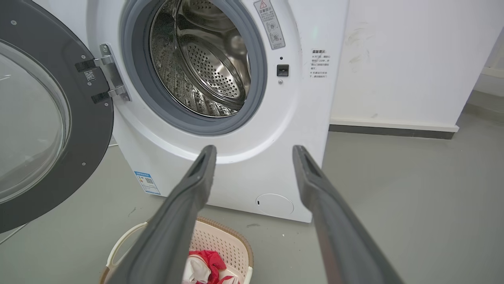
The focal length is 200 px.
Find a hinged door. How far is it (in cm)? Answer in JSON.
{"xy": [91, 129], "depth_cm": 44.5}
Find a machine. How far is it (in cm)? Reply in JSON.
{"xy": [276, 129], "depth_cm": 44.7}
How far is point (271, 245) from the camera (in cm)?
57.7
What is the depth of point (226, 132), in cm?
49.3
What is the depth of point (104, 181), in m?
0.869
